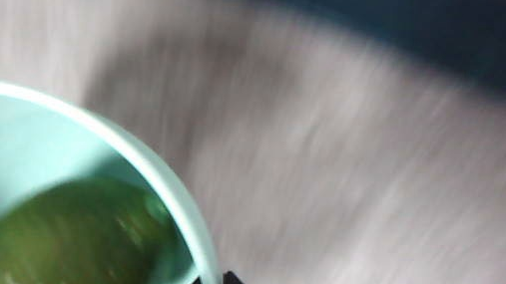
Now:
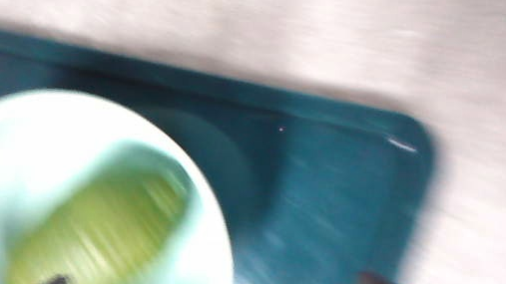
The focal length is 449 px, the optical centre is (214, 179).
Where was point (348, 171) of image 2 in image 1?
out of view
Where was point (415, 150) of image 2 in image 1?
out of view
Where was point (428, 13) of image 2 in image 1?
out of view
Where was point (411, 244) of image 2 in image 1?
out of view
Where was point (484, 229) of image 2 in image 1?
out of view
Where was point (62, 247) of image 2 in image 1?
moved
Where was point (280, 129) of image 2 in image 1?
out of view
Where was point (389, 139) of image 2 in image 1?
out of view
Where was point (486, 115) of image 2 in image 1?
out of view
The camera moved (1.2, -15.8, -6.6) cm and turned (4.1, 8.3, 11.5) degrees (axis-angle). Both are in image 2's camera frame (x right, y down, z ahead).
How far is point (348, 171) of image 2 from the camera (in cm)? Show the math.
Match in image 1: out of view, so can't triangulate
Estimated depth ≈ 19.6 cm
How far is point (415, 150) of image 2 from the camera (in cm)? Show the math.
Match in image 1: out of view, so can't triangulate
Estimated depth ≈ 18.7 cm
